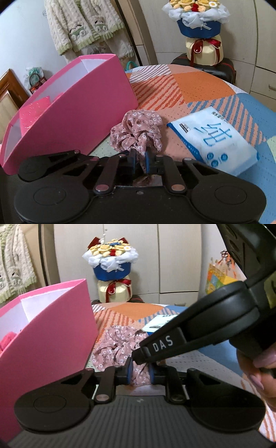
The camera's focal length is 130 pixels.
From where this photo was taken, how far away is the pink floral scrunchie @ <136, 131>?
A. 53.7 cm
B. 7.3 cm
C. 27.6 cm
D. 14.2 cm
D. 14.2 cm
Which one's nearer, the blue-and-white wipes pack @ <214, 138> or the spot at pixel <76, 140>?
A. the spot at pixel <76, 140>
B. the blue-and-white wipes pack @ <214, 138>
B. the blue-and-white wipes pack @ <214, 138>
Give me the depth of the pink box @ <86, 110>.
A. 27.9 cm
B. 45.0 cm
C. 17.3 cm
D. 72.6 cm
C. 17.3 cm
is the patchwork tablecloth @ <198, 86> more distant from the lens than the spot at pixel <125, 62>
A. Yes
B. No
B. No
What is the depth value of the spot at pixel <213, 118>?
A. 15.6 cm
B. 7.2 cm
A. 15.6 cm
